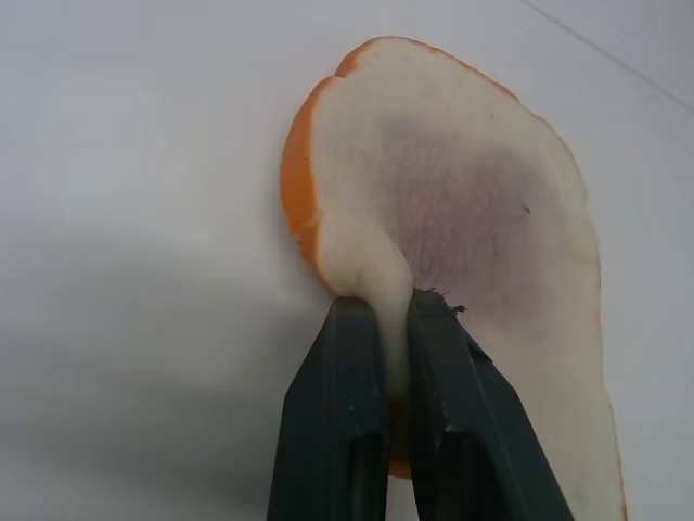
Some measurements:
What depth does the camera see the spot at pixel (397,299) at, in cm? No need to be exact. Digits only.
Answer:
8
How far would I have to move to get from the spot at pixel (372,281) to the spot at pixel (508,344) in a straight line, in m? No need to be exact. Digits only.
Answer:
0.05
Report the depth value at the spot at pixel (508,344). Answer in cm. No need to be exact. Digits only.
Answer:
11
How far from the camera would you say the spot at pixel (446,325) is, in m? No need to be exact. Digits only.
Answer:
0.07
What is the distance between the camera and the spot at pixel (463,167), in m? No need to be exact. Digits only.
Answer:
0.12
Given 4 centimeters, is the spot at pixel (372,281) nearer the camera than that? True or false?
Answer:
false
